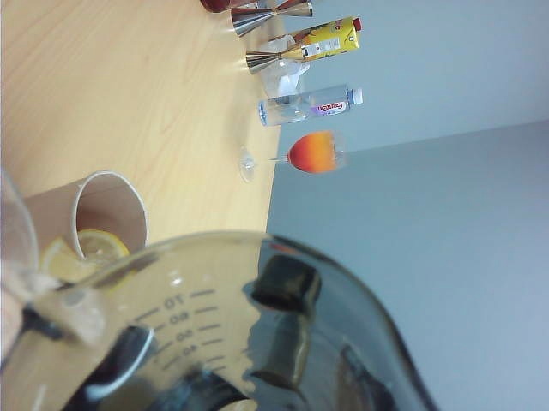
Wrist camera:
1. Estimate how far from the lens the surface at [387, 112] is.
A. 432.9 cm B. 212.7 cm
B
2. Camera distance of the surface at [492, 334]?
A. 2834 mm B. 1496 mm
B
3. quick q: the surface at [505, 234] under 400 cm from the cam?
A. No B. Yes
B
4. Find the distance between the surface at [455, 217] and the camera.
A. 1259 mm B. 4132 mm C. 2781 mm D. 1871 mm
D
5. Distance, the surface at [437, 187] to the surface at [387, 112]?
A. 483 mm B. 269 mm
A
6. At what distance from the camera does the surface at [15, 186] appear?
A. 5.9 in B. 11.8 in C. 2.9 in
B
